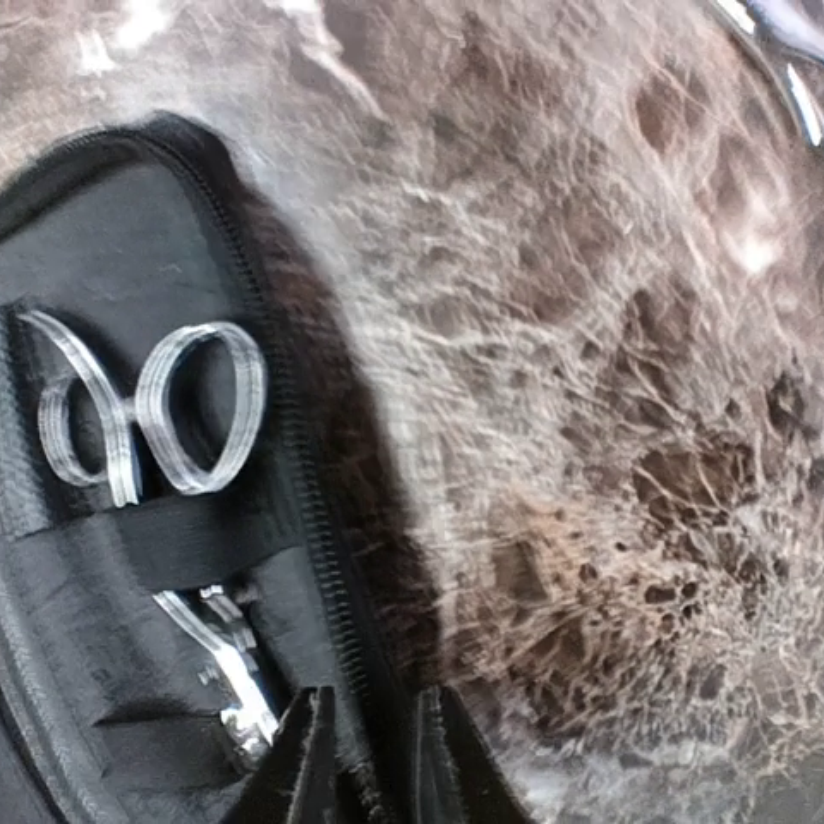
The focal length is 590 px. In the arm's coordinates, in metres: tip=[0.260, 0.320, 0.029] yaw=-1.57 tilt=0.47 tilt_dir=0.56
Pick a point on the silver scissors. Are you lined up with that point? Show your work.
Silver scissors: pixel (227, 639)
Spot straight below the gripper: (377, 709)
Gap right in the image ≈ -0.030 m
Gap up in the image ≈ 0.009 m
Image right, in the arm's axes = (cos(yaw), sin(yaw)) = (cos(-1.57), sin(-1.57)) = (0.001, -1.000)
Image up, in the arm's axes = (-sin(yaw), cos(yaw)) = (1.000, 0.001)
Move = gap right × image right + gap up × image up = -0.030 × (0.001, -1.000) + 0.009 × (1.000, 0.001) = (0.009, 0.030) m
Target = tip + move = (0.260, 0.320) + (0.009, 0.030) = (0.269, 0.350) m
Length of the move = √(0.009² + 0.030²) = 0.031 m
Lined up (within 0.02 m)? 0.031 ≥ 0.02, so no
